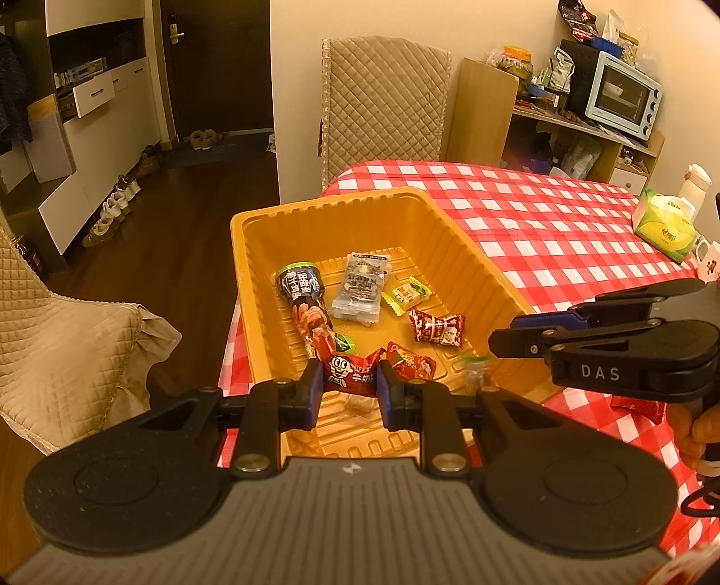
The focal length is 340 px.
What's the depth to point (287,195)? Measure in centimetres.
Roughly 147.3cm from the viewpoint.

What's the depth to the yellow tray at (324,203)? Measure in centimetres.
Roughly 34.7cm from the viewpoint.

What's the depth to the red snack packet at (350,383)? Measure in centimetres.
Roughly 13.9cm from the viewpoint.

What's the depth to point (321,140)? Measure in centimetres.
Roughly 110.3cm from the viewpoint.

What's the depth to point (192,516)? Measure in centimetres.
Roughly 4.2cm from the viewpoint.

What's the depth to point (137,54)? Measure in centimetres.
Roughly 179.2cm from the viewpoint.

